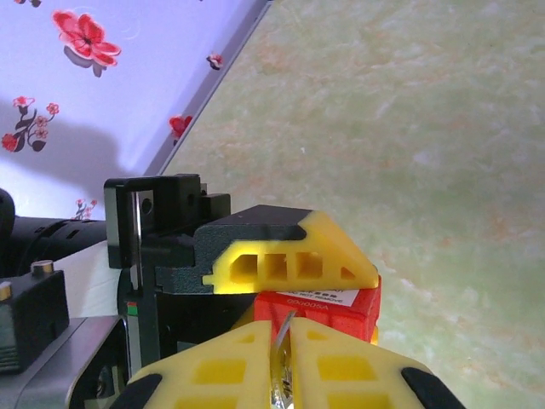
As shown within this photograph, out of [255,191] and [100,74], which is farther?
[100,74]

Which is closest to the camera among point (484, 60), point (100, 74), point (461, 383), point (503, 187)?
point (461, 383)

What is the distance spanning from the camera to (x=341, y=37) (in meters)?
0.555

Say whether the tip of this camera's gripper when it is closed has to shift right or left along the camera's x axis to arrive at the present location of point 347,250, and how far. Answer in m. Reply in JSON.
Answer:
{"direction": "right", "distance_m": 0.025}

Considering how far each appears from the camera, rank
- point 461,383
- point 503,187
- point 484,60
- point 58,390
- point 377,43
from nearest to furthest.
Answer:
1. point 58,390
2. point 461,383
3. point 503,187
4. point 484,60
5. point 377,43

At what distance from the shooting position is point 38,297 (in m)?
0.078

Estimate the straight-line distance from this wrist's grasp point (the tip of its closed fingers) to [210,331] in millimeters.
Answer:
46

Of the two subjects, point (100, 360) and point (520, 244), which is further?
point (520, 244)

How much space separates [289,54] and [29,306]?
2.056 ft

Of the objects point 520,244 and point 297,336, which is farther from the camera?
point 520,244

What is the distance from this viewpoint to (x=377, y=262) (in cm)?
37.3

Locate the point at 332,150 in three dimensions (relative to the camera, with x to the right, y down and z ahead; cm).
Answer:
(8.2, -7.8, 47.1)

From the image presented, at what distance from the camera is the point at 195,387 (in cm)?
6.1

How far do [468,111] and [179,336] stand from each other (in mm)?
399

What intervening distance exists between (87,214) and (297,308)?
74.3 cm

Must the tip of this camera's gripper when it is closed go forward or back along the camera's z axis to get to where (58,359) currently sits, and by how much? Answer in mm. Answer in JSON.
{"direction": "back", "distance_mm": 18}

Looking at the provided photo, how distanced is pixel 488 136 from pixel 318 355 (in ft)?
1.251

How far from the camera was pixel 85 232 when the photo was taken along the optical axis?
0.150 m

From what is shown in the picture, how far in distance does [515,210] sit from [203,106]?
61.8cm

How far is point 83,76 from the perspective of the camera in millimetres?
629

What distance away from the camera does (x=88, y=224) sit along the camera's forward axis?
15.7cm

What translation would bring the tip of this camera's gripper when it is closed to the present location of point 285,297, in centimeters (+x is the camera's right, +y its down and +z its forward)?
(0.2, -0.4, 2.4)

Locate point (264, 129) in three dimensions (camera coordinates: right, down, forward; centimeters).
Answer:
(-1.8, -13.1, 57.2)

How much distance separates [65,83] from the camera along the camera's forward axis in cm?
61.5

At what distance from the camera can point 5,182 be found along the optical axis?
60.9cm

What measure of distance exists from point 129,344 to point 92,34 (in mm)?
677

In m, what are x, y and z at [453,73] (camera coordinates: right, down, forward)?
(0.224, -0.165, 0.412)
